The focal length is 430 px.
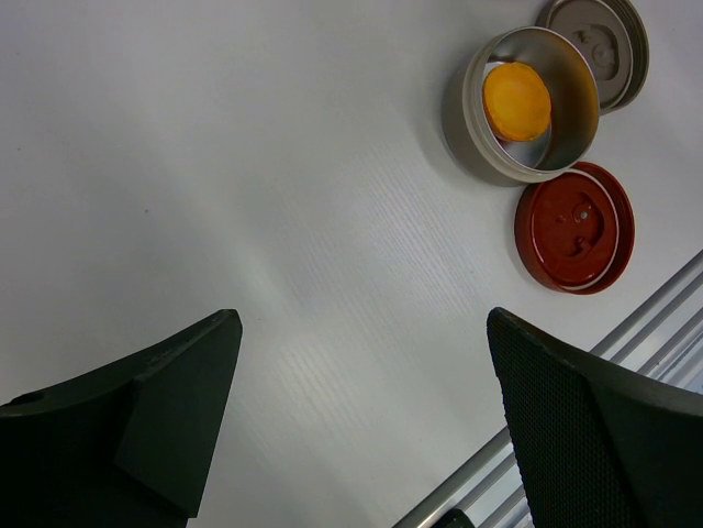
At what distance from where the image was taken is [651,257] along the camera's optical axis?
417 millimetres

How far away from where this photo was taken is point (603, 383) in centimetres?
8.2

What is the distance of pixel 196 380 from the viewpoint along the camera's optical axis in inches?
4.41

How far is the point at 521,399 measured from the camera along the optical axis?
0.384 feet

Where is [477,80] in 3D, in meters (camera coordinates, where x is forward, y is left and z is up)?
(0.308, -0.087, 0.132)

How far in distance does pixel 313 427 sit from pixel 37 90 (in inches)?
11.34

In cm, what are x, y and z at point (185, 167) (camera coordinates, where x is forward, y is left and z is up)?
(29.1, 11.7, 6.6)

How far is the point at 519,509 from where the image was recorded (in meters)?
0.367

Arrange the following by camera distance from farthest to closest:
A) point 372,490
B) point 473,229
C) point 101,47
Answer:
point 473,229 → point 372,490 → point 101,47

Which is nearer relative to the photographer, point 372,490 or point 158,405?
point 158,405

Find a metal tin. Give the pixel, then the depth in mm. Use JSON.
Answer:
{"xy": [472, 110], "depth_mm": 309}

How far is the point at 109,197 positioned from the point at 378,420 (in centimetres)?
24.8

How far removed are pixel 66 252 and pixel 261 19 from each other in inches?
8.23

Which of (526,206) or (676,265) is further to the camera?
(676,265)

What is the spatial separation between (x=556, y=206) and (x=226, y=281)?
28.3cm

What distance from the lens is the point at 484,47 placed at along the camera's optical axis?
12.28 inches

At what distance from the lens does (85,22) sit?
0.274 m

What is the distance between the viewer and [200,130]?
0.295 metres
